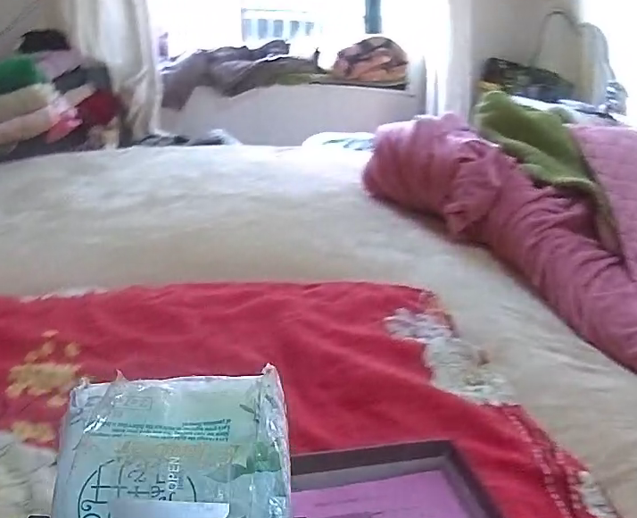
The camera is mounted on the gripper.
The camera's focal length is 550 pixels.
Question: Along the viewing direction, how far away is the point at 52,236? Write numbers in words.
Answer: ninety-seven centimetres

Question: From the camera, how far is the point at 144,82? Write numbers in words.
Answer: two hundred forty-eight centimetres

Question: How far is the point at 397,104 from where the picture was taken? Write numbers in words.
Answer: three hundred fifteen centimetres

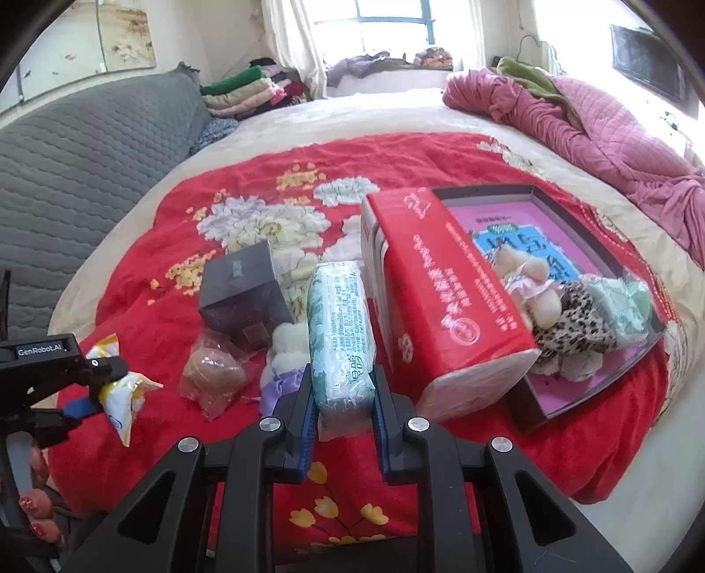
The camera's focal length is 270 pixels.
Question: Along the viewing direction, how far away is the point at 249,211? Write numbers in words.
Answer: forty-three centimetres

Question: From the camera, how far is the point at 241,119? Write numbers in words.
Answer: one hundred forty-two centimetres

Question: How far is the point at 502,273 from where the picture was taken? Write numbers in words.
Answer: twenty-one centimetres

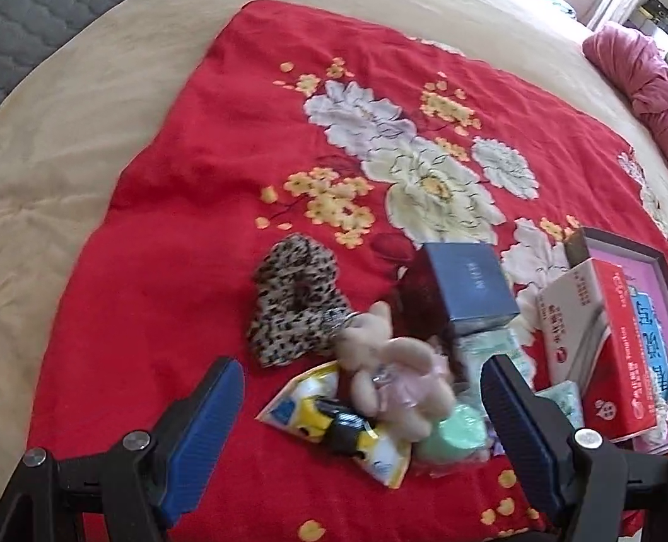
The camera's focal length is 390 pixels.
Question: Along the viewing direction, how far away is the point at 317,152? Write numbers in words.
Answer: forty-two centimetres

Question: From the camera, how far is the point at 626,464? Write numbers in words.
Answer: six centimetres

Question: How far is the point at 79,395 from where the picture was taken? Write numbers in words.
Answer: twenty-two centimetres

